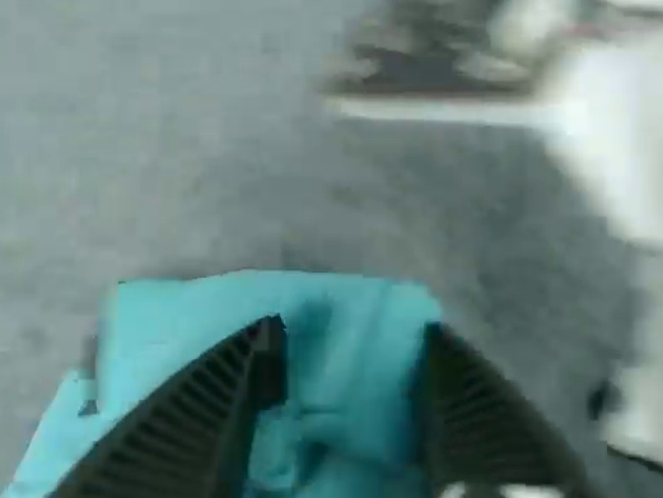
Question: Determine whether point (17, 36) is positioned at a distance of less than 50 centimetres from the camera.
(A) No (B) Yes
Answer: (B)

Question: How far into the scene is point (153, 224), counting from the camera?
(A) 27.7 centimetres (B) 51.4 centimetres (C) 8.0 centimetres (D) 14.9 centimetres
Answer: (A)

Question: From the camera, how far is point (564, 303)?
(A) 44.3 centimetres (B) 24.4 centimetres
Answer: (B)

Question: How far is point (89, 190) located from point (368, 113)?
(A) 8.3 centimetres (B) 14.8 centimetres
Answer: (B)

Question: does the camera sit more than 55 centimetres from point (368, 113)
(A) No (B) Yes
Answer: (A)

Question: In the actual world, point (465, 54) is how far from point (564, 303)?
(A) 9.9 centimetres (B) 15.0 centimetres (C) 34.3 centimetres (D) 22.7 centimetres
Answer: (B)

